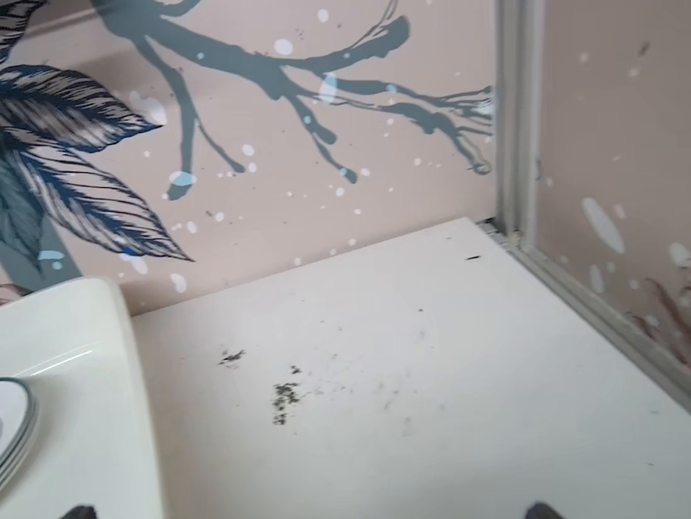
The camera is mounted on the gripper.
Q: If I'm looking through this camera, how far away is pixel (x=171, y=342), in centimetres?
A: The camera is 48.5 cm from pixel (x=171, y=342).
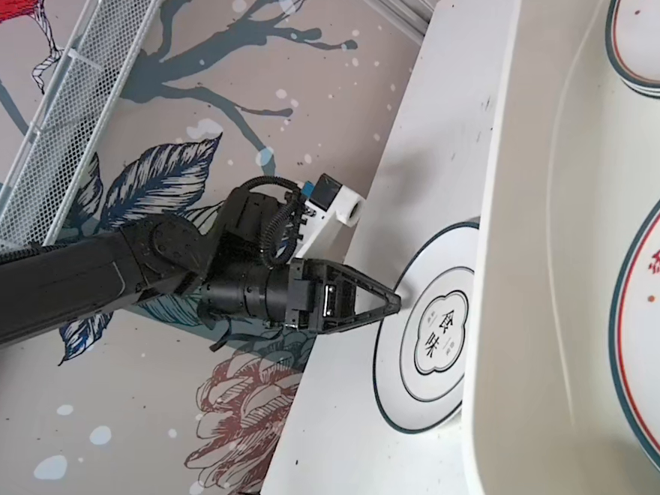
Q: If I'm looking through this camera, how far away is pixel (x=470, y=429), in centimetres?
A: The camera is 23.4 cm from pixel (x=470, y=429).
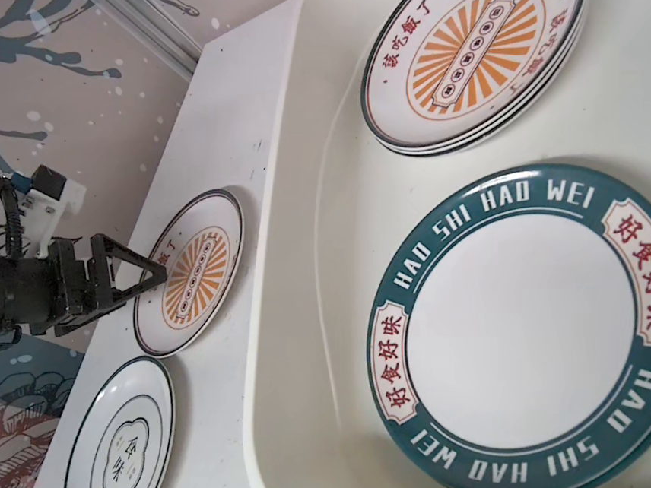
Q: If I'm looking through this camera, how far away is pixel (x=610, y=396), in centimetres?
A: The camera is 23.2 cm from pixel (x=610, y=396).
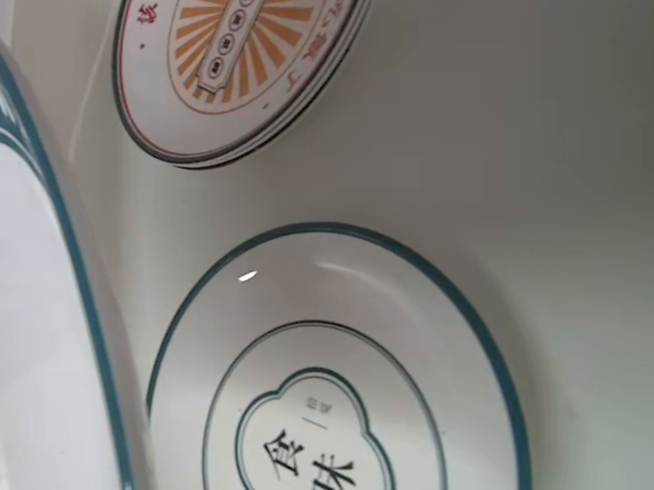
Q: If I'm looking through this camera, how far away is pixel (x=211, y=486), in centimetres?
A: The camera is 28.4 cm from pixel (x=211, y=486).
